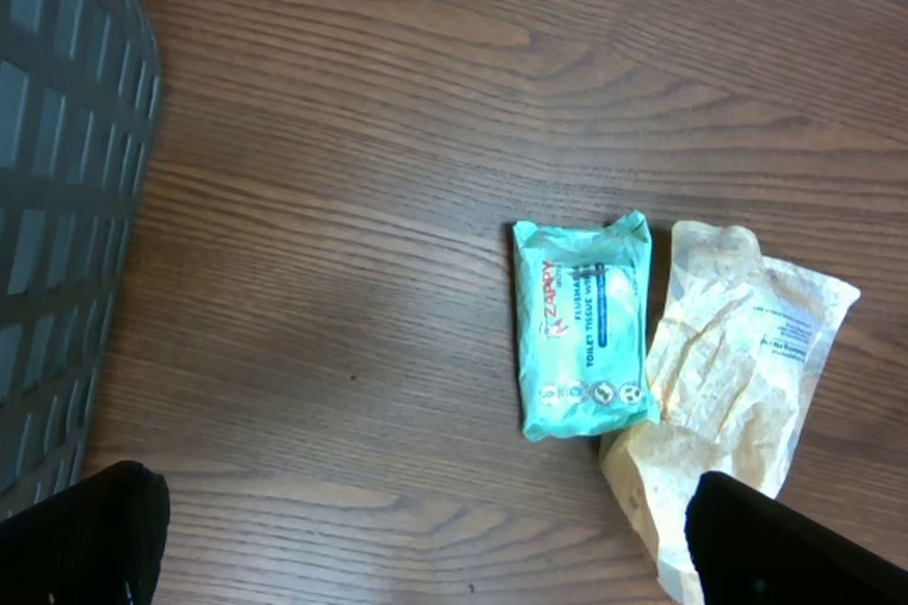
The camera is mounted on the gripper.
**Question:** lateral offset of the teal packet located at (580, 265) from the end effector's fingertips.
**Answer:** Approximately 87 millimetres to the right.

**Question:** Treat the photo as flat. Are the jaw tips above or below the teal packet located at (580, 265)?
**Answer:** The jaw tips appear below the teal packet located at (580, 265) in the photo.

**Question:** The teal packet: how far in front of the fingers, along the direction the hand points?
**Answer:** About 213 millimetres.

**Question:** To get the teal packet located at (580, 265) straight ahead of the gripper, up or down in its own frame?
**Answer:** It's down.

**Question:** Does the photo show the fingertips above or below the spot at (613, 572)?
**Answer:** The fingertips appear above the spot at (613, 572) in the photo.

